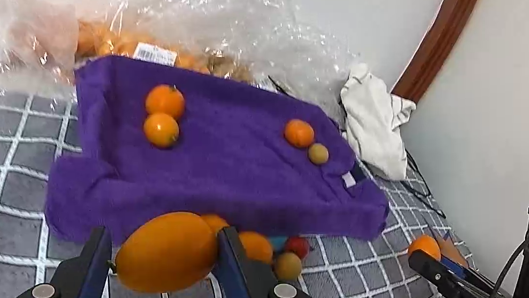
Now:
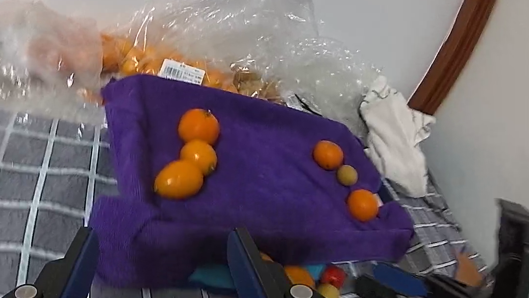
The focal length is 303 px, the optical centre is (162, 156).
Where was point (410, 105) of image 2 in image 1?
[393, 92]
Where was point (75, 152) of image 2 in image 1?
[46, 123]
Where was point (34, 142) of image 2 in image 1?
[10, 114]
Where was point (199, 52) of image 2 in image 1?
[173, 36]
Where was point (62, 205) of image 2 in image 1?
[30, 169]
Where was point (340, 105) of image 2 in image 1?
[317, 90]
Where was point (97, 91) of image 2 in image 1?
[70, 69]
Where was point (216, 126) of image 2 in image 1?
[182, 101]
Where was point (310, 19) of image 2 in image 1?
[284, 5]
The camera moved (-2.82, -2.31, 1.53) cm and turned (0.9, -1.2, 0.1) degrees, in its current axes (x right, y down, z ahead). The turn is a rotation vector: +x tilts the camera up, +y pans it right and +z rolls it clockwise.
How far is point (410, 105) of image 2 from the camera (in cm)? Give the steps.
Match in image 1: (393, 92)
Lens distortion: too large to triangulate
Depth by eye ≈ 57.2 cm
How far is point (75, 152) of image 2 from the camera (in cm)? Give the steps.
Match in image 1: (46, 123)
Lens distortion: too large to triangulate
Depth by eye ≈ 26.5 cm
